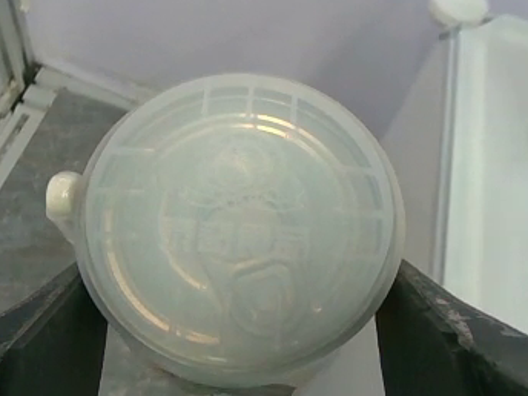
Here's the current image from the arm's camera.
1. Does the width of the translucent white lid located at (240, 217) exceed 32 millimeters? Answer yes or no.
yes
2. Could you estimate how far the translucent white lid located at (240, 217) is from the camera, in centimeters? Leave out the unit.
11.7
